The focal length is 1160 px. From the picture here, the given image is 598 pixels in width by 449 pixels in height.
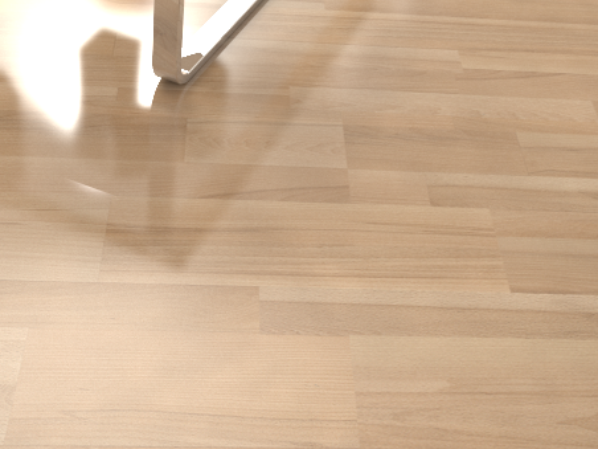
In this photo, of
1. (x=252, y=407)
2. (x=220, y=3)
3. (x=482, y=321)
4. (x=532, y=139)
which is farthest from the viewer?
(x=220, y=3)

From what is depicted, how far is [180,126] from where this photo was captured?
3.45 ft

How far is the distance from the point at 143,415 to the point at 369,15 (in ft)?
1.81

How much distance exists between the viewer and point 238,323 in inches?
34.9

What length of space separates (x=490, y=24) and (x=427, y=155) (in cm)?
25

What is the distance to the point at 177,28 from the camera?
3.39 feet

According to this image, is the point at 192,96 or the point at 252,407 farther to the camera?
the point at 192,96

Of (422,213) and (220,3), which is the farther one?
(220,3)

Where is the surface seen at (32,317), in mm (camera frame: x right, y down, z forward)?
(-190, 63, 873)

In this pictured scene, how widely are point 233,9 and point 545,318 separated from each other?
470 millimetres

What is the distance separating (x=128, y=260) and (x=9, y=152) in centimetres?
16

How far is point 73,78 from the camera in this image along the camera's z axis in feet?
3.57

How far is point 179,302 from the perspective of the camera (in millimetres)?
895

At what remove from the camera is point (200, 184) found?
39.1 inches

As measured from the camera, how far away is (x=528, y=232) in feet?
3.23

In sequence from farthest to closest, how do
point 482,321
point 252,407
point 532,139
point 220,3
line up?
1. point 220,3
2. point 532,139
3. point 482,321
4. point 252,407

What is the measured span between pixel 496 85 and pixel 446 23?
116 millimetres

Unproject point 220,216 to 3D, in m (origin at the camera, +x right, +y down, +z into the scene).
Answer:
(-0.06, -0.01, 0.97)

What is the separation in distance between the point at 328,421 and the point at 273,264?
150mm

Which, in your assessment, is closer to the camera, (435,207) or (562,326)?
(562,326)

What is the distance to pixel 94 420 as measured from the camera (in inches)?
32.0

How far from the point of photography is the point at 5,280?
898 mm

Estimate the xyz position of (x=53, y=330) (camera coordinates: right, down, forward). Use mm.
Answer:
(-173, 71, 867)
